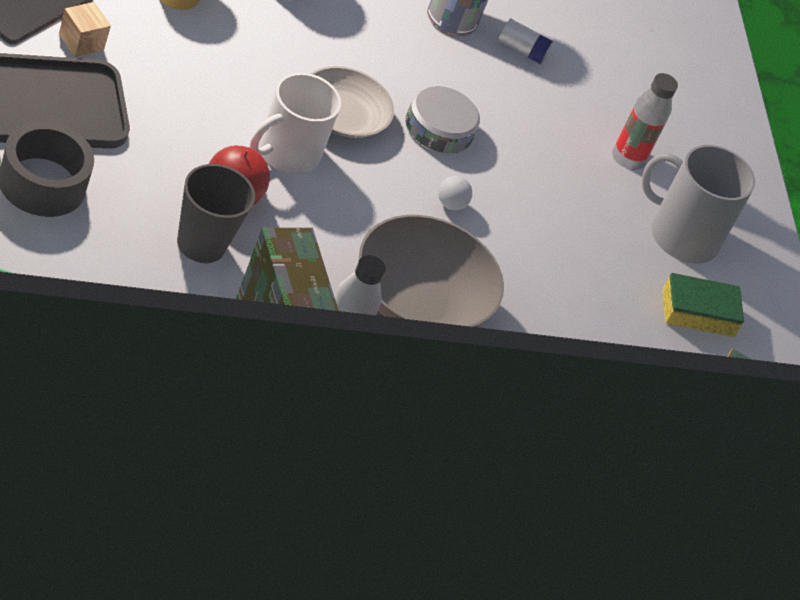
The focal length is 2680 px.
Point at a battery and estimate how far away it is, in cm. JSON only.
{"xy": [525, 41], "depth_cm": 330.4}
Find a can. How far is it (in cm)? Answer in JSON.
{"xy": [442, 119], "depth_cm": 315.6}
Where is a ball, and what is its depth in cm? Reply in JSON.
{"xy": [455, 193], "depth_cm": 308.3}
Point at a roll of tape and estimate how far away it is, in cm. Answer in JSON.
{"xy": [52, 149], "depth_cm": 296.7}
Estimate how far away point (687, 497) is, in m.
2.50
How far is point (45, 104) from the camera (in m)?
3.03
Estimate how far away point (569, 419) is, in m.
2.39
